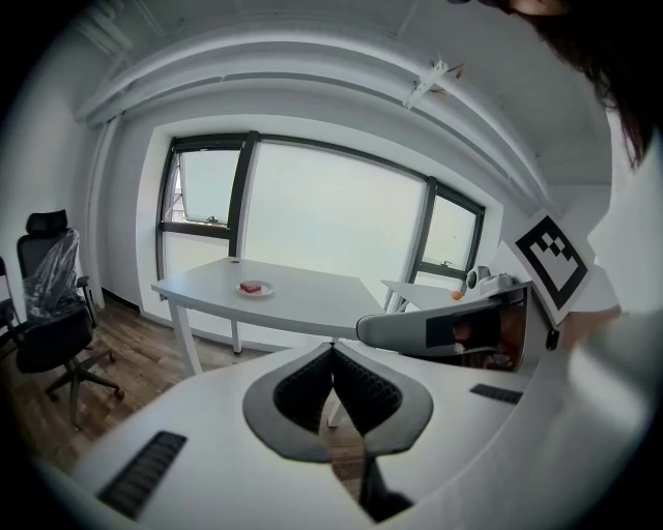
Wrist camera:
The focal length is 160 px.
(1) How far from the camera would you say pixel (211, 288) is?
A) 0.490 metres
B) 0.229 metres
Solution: A)
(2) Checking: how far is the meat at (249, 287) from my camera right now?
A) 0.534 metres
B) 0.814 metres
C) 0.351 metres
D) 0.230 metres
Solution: A)
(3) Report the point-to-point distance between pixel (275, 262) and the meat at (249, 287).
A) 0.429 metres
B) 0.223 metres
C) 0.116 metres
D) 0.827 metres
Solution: D)
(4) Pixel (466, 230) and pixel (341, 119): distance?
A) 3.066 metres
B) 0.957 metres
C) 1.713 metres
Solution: C)
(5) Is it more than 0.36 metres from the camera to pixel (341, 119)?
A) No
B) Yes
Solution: B)
